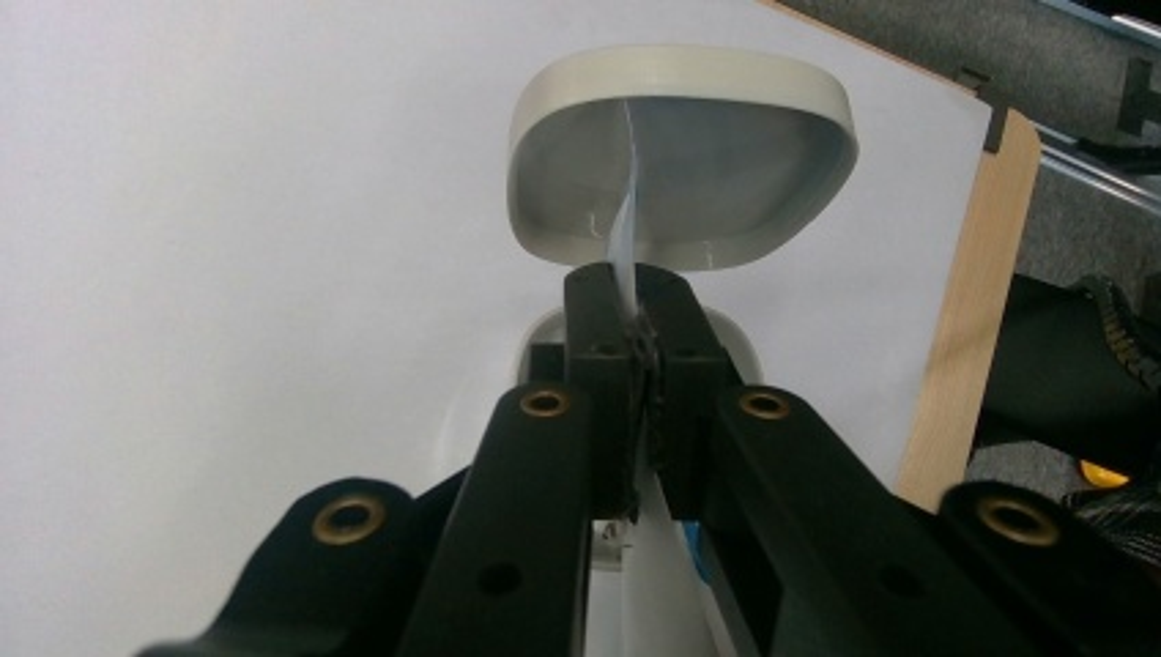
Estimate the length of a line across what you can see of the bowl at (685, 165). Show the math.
Actual span ≈ 7.0 cm
Edge pixels: (507, 158), (855, 158)
Span in the image = 855 − 507 = 348 px
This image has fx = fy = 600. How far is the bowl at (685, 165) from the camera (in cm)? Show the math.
Distance = focal length × actual span / span in the image = 600 × 7.0 / 348 = 12.1 cm
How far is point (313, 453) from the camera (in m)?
0.251
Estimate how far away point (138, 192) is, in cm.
27.3
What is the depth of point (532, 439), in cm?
7.2
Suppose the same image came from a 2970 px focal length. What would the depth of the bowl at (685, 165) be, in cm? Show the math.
Distance = focal length × actual span / span in the image = 2970 × 7.0 / 348 = 59.7 cm
